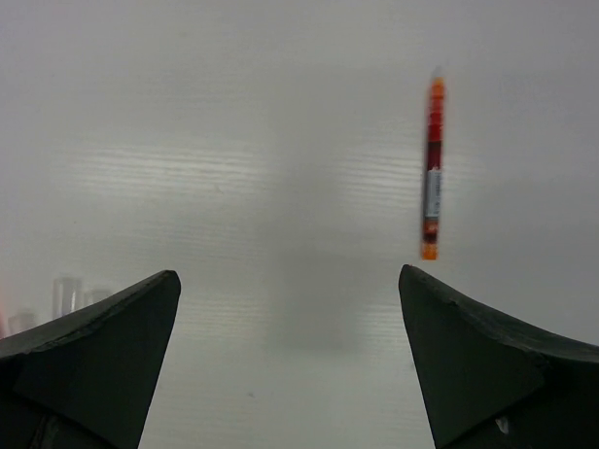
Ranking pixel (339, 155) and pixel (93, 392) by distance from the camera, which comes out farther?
Pixel (339, 155).
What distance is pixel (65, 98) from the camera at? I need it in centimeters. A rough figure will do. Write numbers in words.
Twenty-six centimetres.
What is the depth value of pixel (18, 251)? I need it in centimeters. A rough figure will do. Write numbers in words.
Twenty-eight centimetres.
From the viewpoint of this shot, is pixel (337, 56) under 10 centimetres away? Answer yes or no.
No.
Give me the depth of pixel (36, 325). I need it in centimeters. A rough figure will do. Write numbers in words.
Twenty-eight centimetres.
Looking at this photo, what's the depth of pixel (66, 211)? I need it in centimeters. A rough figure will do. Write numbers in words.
Twenty-seven centimetres.
